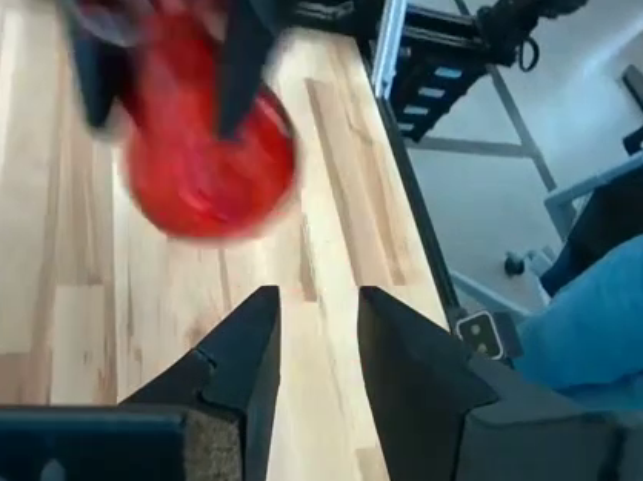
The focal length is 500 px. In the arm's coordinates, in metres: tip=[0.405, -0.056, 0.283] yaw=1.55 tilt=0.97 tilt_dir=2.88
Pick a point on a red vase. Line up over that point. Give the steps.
Red vase: pixel (208, 157)
Going straight down, the gripper lands at: (158, 470)
Error right in the picture ≈ -0.024 m (as if seen from straight overhead; perspective puts the point's pixel right of the landing spot)
Error up in the picture ≈ 0.064 m
Picture right, in the arm's axes = (cos(yaw), sin(yaw)) = (cos(1.55), sin(1.55)) = (0.021, 1.000)
Picture up, in the arm's axes = (-sin(yaw), cos(yaw)) = (-1.000, 0.021)
Move = error right × picture right + error up × picture up = -0.024 × (0.021, 1.000) + 0.064 × (-1.000, 0.021) = (-0.065, -0.023) m
New position = tip + move = (0.405, -0.056) + (-0.065, -0.023) = (0.340, -0.079) m
Length of the move = √((-0.065)² + (-0.023)²) = 0.069 m
Lined up before moving (within 0.02 m)? 0.069 ≥ 0.02, so no
